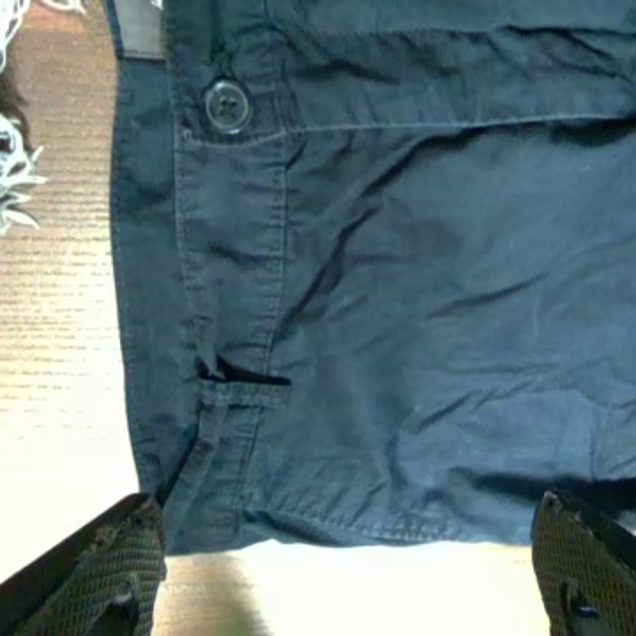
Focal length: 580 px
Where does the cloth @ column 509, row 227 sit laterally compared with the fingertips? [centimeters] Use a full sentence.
The lateral move that lines the hand up with the cloth @ column 509, row 227 is 7 cm to the right.

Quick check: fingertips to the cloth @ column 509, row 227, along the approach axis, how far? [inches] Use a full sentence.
The remaining forward travel before the fingers are even with the cloth @ column 509, row 227 is 7 in.

